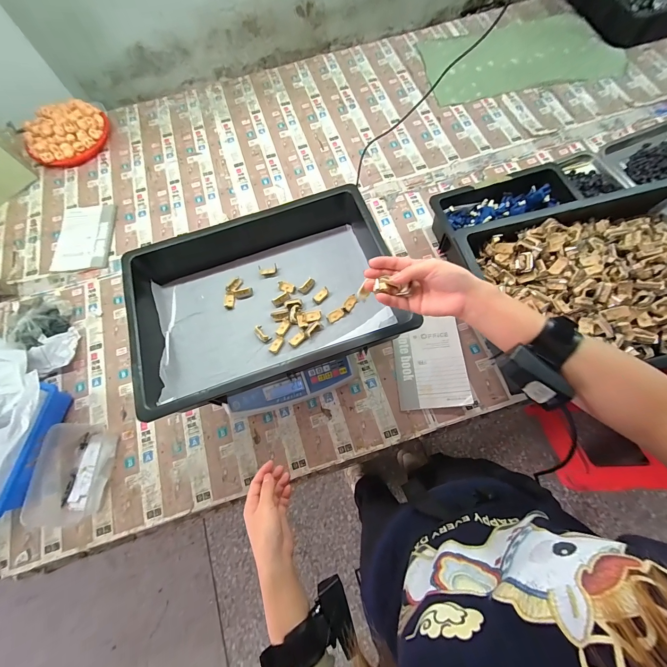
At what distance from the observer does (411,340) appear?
66.8cm

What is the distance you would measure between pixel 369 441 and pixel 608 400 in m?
0.401

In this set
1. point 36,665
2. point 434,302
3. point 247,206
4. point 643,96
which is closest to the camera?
point 434,302

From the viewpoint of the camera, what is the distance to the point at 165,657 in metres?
1.175

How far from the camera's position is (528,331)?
33.0 cm

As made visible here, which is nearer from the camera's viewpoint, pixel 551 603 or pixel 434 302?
pixel 551 603

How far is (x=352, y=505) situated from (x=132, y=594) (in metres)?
0.990

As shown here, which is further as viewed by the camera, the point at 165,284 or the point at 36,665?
the point at 36,665

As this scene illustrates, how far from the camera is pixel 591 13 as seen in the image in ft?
3.428

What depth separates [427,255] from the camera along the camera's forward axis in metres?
0.756

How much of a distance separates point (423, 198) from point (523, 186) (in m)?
0.230

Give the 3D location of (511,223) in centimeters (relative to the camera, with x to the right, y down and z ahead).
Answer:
(32.2, -20.0, 55.1)

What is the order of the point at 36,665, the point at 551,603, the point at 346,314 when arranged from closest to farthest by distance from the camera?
the point at 551,603 < the point at 346,314 < the point at 36,665

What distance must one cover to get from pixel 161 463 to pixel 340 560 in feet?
3.160

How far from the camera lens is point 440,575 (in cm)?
23.6

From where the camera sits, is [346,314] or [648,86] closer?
[346,314]

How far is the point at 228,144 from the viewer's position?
92.9 centimetres

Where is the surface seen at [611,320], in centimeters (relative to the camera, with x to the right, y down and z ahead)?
(44.3, -2.1, 48.5)

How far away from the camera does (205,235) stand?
654 mm

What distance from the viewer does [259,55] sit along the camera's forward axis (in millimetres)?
1971

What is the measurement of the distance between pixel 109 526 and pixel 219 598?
3.028ft

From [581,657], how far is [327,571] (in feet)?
4.384

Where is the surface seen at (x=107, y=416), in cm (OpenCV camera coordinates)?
(-48.9, 17.9, 65.8)
